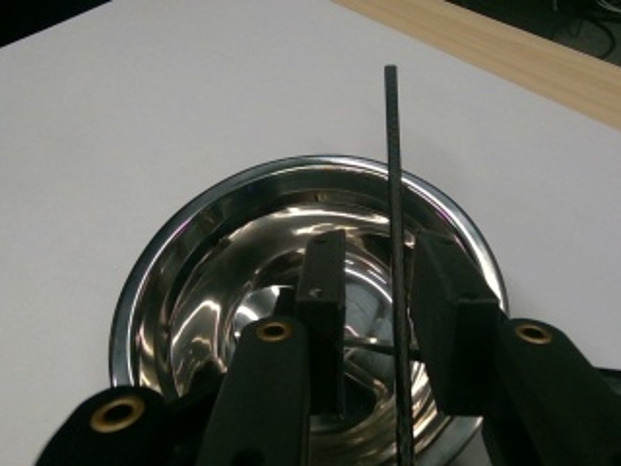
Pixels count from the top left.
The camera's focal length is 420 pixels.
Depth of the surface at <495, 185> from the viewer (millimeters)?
232 mm
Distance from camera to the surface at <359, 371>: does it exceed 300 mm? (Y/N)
N
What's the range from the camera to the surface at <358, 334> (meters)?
0.181 m
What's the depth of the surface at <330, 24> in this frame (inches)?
13.8 in
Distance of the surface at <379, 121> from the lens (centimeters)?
27.5 cm
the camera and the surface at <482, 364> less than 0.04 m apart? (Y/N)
N
